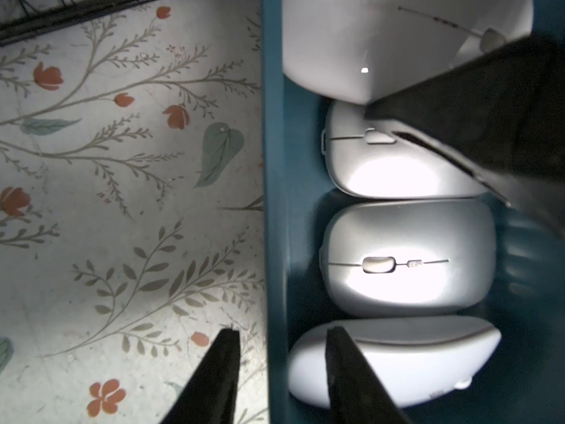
The off-center distance of the mouse near (425,355) from the gripper centerline is 6.4 centimetres to the right.
The approach depth from the fingertips to the mouse near (425,355) is about 1.1 centimetres.
To point straight at the mouse near (425,355), the robot's hand shifts in its camera picture down.
